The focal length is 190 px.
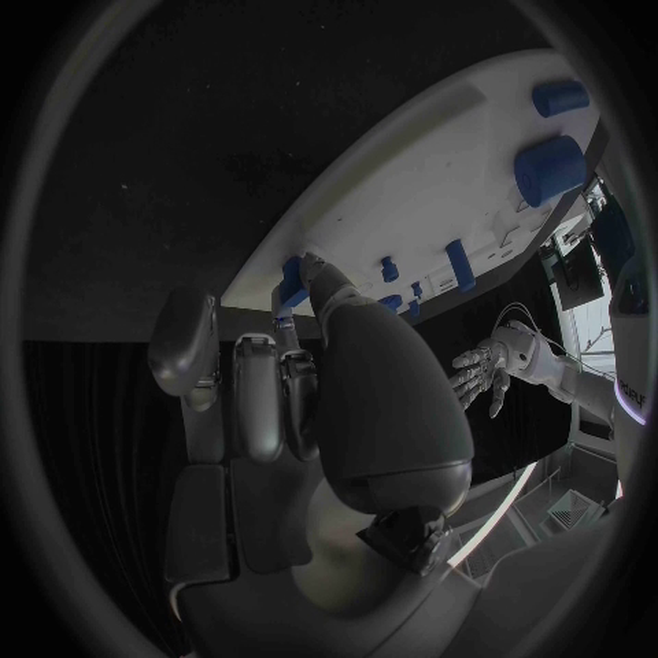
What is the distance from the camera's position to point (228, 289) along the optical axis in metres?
0.16
